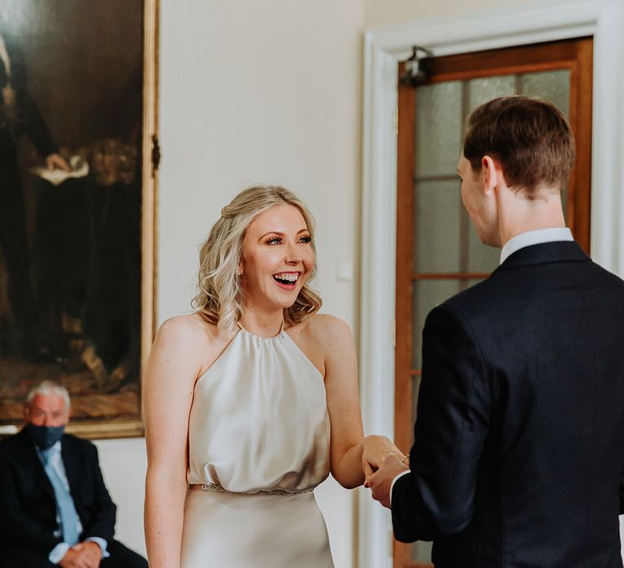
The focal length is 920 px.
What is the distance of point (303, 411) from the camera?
2547mm

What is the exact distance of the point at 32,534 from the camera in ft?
11.4

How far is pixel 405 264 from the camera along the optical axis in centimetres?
541

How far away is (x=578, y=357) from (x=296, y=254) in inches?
36.7

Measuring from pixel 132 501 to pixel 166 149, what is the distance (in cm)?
163

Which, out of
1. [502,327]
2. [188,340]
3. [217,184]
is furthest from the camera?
[217,184]

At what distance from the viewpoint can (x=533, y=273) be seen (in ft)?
6.16

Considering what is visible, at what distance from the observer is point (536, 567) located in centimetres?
184

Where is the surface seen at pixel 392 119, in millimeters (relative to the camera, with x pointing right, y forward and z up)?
(480, 5449, 978)

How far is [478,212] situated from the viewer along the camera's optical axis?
195 centimetres

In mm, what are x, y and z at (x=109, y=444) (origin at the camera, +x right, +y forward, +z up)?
(-894, 4043, -707)

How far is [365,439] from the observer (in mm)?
2492

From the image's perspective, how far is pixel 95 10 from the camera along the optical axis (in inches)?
157

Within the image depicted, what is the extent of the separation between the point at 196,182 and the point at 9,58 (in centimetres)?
113

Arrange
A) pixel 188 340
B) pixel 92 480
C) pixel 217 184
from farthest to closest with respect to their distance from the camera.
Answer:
pixel 217 184
pixel 92 480
pixel 188 340

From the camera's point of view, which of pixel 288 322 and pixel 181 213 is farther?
pixel 181 213

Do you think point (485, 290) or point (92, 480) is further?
point (92, 480)

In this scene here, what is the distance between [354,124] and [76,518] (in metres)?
2.93

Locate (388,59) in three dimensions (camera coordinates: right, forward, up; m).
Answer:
(0.46, 5.44, 1.33)

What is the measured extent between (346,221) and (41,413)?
2425 mm

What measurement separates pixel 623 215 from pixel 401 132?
1.44 m

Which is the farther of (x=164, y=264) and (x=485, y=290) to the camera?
(x=164, y=264)

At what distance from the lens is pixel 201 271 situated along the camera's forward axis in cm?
257
